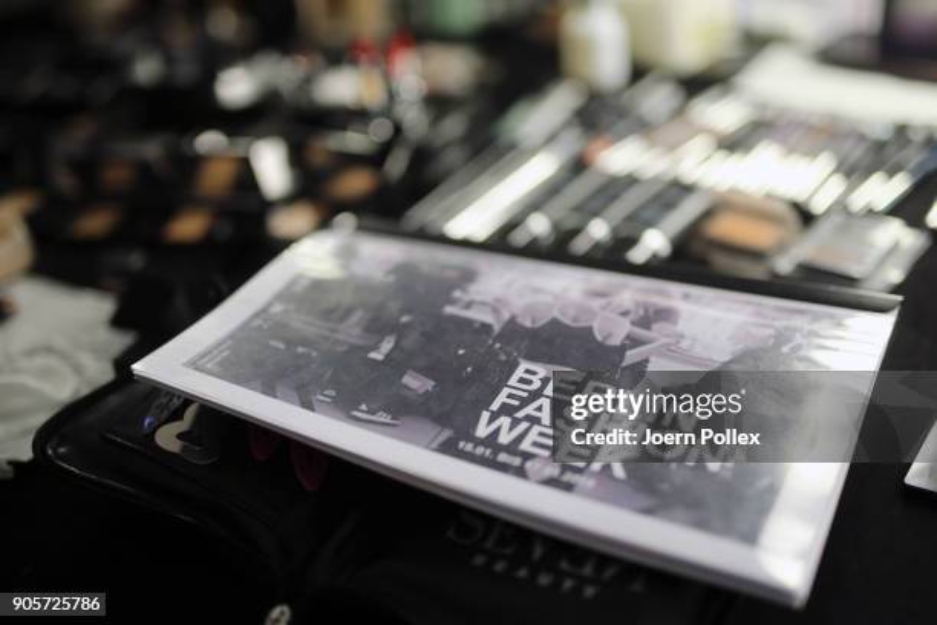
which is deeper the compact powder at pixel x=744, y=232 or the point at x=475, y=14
The point at x=475, y=14
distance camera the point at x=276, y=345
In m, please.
0.757 m
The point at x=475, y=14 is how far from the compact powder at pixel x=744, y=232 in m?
0.519 m
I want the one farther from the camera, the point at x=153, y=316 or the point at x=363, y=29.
The point at x=363, y=29
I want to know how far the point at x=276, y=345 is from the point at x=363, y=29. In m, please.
0.602 m
